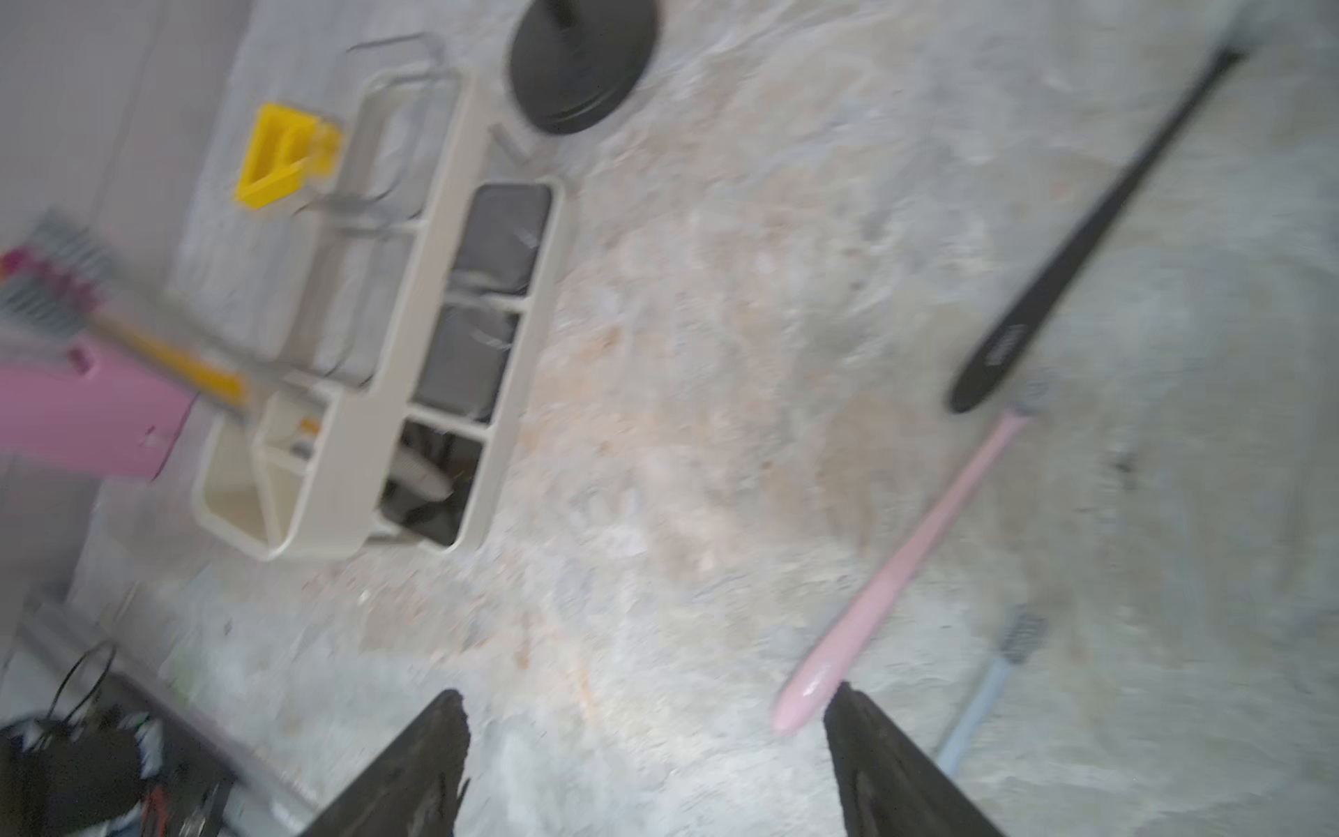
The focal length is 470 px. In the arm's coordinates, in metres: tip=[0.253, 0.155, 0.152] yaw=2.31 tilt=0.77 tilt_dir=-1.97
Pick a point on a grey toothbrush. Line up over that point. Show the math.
Grey toothbrush: at (1025, 632)
Going straight down, the gripper lands at: (765, 624)
Gap right in the image: about 0.103 m
Gap up in the image: about 0.003 m
Image right, in the arm's axes = (cos(yaw), sin(yaw)) = (cos(2.31), sin(2.31)) = (-0.674, 0.739)
Image up, in the arm's axes = (-sin(yaw), cos(yaw)) = (-0.739, -0.674)
Move = gap right * image right + gap up * image up = 0.103 * (-0.674, 0.739) + 0.003 * (-0.739, -0.674) = (-0.072, 0.074) m
New position = tip + move = (0.253, 0.155) + (-0.072, 0.074) = (0.181, 0.229) m
Length of the move = sqrt((-0.072)^2 + 0.074^2) = 0.103 m
Lined up to begin with (within 0.02 m)? 0.103 >= 0.02, so no
